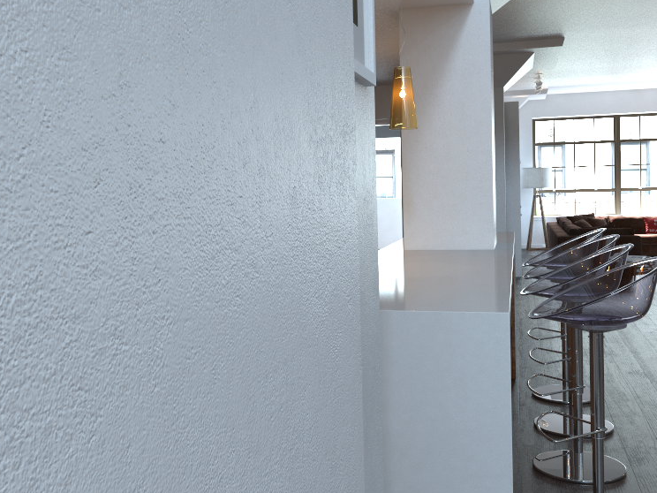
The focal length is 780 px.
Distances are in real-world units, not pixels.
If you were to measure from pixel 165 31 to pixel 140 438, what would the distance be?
0.61 feet

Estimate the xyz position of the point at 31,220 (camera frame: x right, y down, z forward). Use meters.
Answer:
(-0.10, -0.01, 0.26)

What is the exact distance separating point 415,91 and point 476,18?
62 centimetres

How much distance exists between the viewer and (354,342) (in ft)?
2.58

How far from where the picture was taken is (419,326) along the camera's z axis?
2794 millimetres

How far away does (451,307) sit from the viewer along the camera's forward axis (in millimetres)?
2868

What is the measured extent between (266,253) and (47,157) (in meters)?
0.25

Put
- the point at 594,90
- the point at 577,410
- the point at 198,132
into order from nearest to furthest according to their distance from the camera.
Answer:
1. the point at 198,132
2. the point at 577,410
3. the point at 594,90

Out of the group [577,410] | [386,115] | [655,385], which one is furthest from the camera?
[386,115]

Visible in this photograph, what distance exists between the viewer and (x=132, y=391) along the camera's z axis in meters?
0.33

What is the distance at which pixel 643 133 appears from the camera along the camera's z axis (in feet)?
50.4

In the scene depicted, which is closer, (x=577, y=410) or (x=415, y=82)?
(x=577, y=410)

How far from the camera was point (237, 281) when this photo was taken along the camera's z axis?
46cm

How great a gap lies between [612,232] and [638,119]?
17.7 feet

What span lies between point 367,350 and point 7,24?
1.19 m

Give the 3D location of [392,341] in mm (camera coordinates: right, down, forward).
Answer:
(226, 337, 2821)

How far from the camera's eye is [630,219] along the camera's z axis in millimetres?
14249

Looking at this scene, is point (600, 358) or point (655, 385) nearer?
point (600, 358)

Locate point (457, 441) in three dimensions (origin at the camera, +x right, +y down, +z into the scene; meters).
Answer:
(0.45, 0.68, 2.80)

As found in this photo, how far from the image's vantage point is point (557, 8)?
7.70 meters

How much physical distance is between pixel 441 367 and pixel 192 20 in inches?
98.4

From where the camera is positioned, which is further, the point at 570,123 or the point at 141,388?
the point at 570,123

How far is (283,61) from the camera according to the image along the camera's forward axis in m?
0.55
